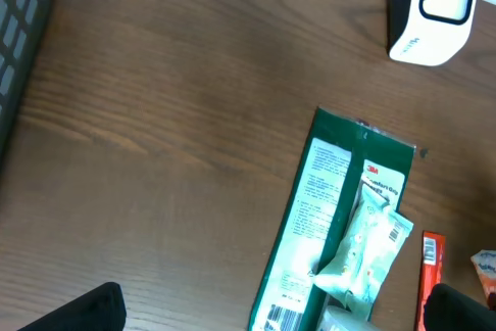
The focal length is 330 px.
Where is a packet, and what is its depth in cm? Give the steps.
Pixel: (352, 276)
Opposite edges: (340, 302), (387, 201)
Size in the image = sqrt((387 - 340)^2 + (302 - 201)^2) = 111 px
Actual size: about 12.8 cm
Depth = focal length * actual size / size in the image = 330 * 12.8 / 111 = 38.1 cm
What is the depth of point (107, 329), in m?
0.09
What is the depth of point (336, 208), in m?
0.39
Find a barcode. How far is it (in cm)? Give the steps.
Pixel: (284, 318)
Opposite edges: (268, 317), (297, 327)
Size in the image = sqrt((297 - 268)^2 + (327 - 317)^2) = 31 px
Actual size: about 3.4 cm
Depth = focal length * actual size / size in the image = 330 * 3.4 / 31 = 36.2 cm
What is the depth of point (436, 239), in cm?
42.8
